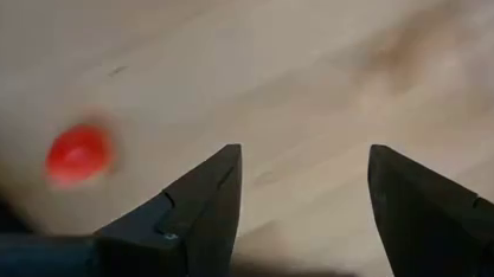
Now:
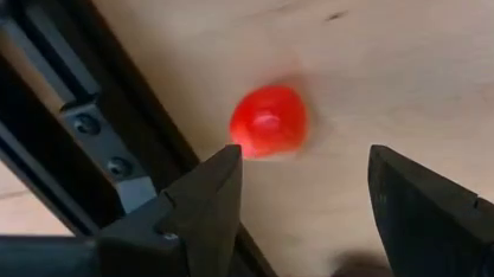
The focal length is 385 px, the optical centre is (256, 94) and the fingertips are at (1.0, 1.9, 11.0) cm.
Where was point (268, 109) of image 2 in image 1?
[78, 144]
